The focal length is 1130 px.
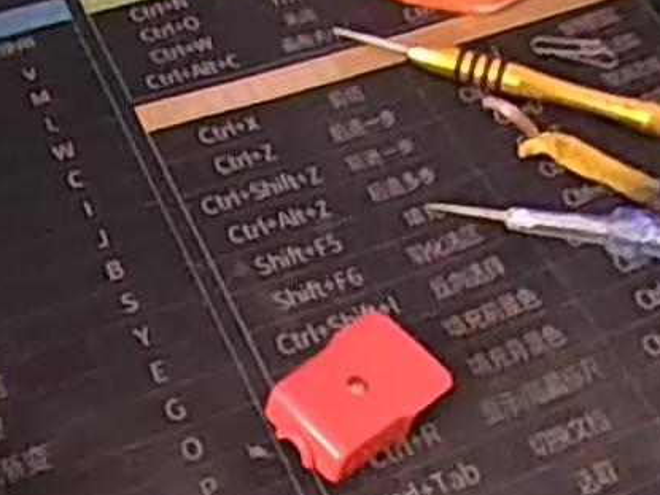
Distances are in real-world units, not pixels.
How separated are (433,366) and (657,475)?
2.39 inches

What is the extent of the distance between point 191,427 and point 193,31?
14.2cm

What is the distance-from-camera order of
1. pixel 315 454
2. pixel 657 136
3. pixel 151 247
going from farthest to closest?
pixel 657 136
pixel 151 247
pixel 315 454

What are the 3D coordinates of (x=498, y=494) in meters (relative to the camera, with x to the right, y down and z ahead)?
(0.040, 0.059, 0.273)

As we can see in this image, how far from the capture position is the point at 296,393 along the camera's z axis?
271 millimetres

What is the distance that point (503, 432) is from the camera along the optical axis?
0.28 meters

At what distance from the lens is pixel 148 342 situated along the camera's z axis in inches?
11.47

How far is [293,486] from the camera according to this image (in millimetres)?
270

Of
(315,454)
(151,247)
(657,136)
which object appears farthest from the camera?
(657,136)

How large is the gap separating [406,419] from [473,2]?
0.16m

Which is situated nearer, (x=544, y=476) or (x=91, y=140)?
(x=544, y=476)

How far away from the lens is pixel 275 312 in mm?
298

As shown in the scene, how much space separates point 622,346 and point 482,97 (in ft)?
0.30

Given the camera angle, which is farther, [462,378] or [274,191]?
[274,191]

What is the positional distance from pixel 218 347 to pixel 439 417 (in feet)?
0.19

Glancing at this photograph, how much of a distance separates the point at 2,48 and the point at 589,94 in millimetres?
182

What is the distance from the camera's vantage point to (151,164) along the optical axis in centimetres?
32.6

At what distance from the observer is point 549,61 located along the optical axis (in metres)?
0.36

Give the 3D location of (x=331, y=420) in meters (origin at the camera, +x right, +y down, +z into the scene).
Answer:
(0.000, 0.041, 0.268)

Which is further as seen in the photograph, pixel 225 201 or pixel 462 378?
pixel 225 201

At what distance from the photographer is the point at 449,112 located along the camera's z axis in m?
0.35

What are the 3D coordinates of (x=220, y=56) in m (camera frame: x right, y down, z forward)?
(-0.035, -0.060, 0.355)

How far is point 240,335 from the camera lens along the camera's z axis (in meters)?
0.29
